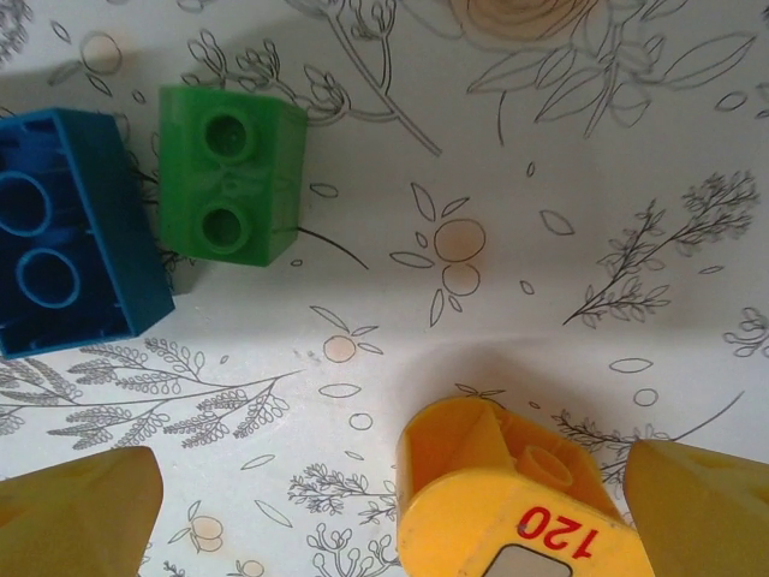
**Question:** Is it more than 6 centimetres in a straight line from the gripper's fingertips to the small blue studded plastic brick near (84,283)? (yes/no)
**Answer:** Yes.

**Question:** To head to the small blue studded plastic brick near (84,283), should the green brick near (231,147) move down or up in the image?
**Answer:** Down.

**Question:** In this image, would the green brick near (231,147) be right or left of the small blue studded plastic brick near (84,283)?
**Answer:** Right.

